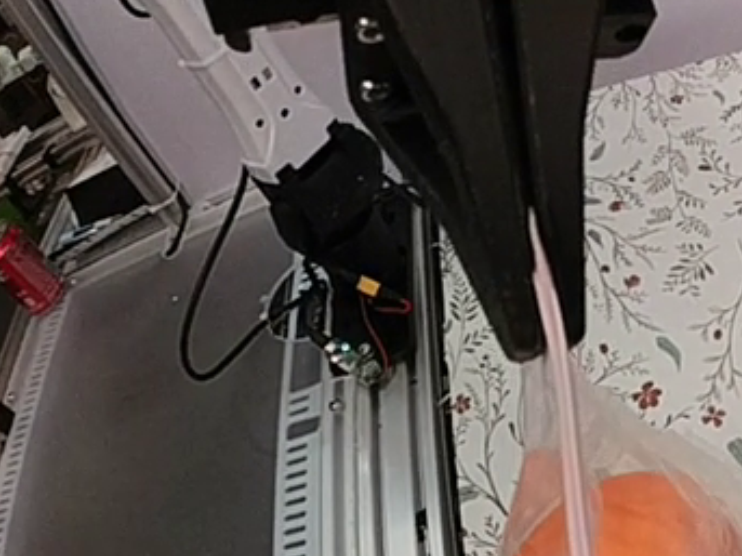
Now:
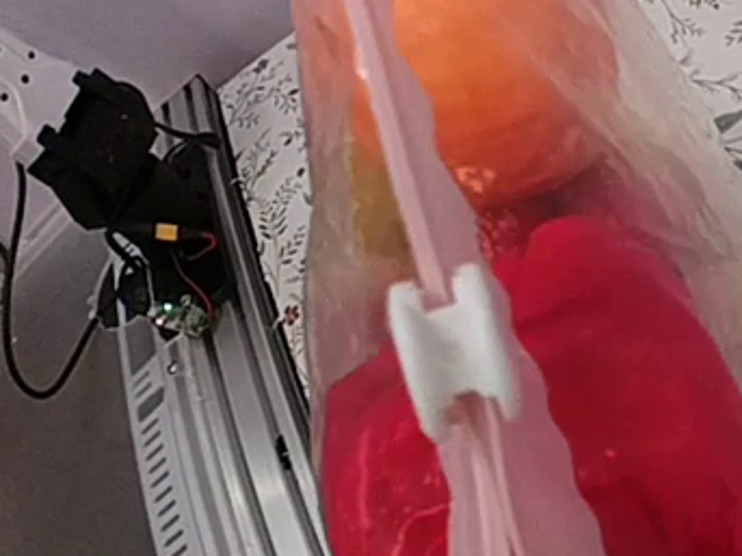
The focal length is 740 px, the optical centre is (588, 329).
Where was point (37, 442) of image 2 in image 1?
[175, 409]
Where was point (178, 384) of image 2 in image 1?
[336, 421]
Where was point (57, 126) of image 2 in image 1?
[297, 165]
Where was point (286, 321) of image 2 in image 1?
[456, 407]
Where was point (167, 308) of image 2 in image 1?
[344, 348]
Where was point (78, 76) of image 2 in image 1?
[333, 125]
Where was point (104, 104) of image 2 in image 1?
[345, 157]
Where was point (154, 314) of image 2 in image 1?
[331, 350]
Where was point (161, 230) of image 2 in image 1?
[363, 283]
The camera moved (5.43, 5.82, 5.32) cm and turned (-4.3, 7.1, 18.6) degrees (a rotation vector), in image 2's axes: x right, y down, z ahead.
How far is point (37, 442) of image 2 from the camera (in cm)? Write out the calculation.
Same point in image 1: (175, 409)
Lens distortion: too large to triangulate
Depth ≈ 47.4 cm
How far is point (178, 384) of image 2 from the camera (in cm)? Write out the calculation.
Same point in image 1: (336, 421)
Lens distortion: too large to triangulate
Depth ≈ 44.4 cm
